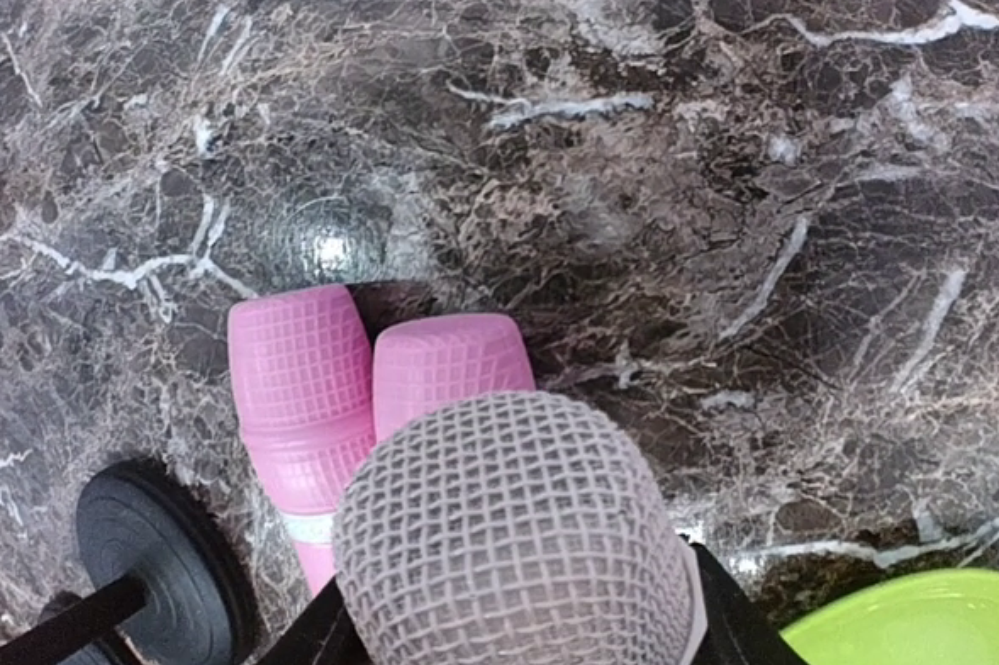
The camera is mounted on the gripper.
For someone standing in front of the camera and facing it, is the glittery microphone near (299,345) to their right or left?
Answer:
right
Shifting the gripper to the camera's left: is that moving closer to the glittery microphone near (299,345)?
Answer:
yes
